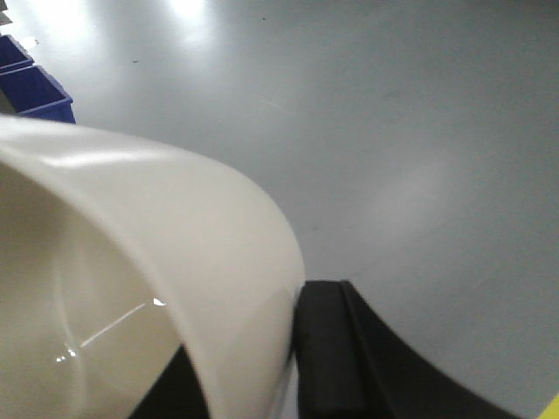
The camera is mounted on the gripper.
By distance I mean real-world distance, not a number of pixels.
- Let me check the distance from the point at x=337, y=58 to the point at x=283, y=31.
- Somewhere around 43.5 cm.
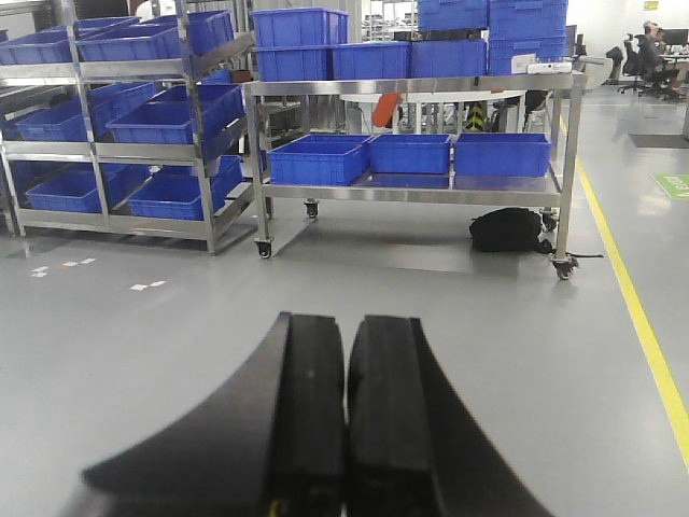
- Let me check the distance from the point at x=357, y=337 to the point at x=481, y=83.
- Somewhere around 225.9 cm.
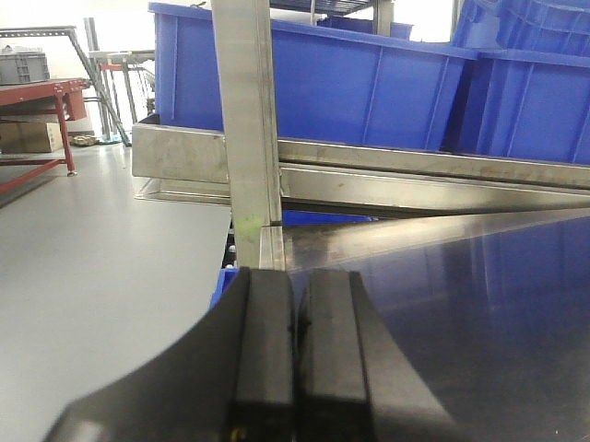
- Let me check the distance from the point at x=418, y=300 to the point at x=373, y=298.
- Somewhere around 3.7 cm.
